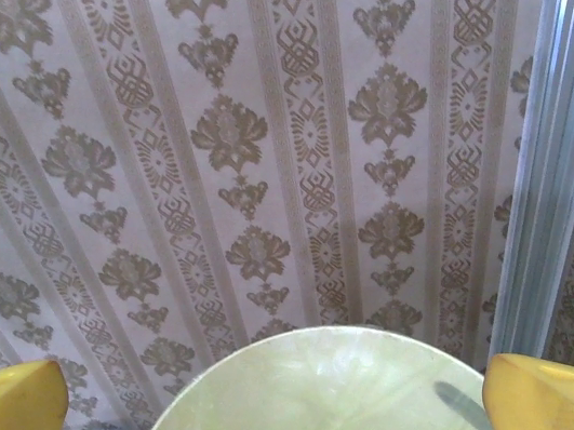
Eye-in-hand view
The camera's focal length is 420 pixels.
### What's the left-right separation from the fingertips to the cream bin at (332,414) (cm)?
5.6 centimetres to the right

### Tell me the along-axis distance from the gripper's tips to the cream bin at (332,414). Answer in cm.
19.7 centimetres

